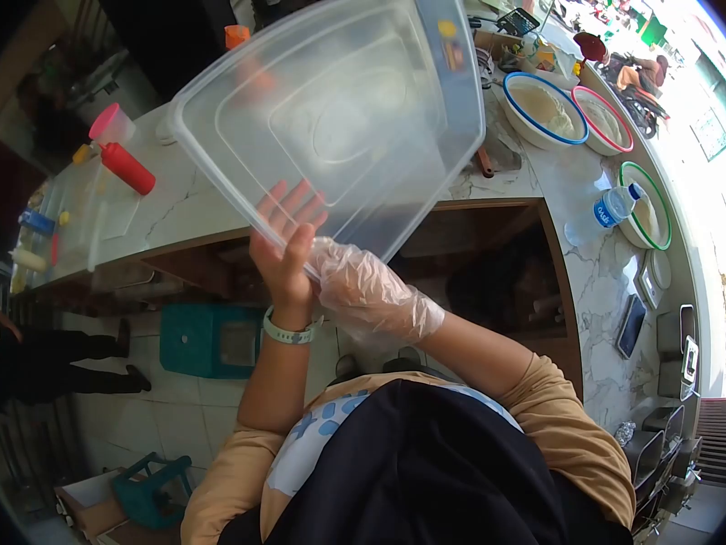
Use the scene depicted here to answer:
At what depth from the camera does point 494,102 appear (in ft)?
2.050

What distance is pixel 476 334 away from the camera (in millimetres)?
286

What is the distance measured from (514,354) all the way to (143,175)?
830 millimetres

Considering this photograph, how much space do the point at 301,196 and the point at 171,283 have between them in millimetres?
751

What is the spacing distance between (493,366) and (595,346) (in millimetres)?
429

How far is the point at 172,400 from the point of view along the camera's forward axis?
1163 mm

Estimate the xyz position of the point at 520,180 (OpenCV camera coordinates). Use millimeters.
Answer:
(372, -219, 564)

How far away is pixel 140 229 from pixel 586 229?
113.2 cm

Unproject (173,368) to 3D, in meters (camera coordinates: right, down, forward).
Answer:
(-0.708, 0.351, 0.820)

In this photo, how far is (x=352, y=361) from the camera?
1.218 m

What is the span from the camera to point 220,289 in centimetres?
99.2

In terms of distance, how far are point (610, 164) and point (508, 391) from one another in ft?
2.783

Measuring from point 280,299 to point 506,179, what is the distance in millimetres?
561

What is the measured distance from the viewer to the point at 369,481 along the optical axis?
6.22 inches

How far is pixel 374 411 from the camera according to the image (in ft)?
0.725

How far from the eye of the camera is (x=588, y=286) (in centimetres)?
49.1

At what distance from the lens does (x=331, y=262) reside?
27.5 cm

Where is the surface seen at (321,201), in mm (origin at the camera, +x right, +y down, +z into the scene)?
(-48, -81, 312)
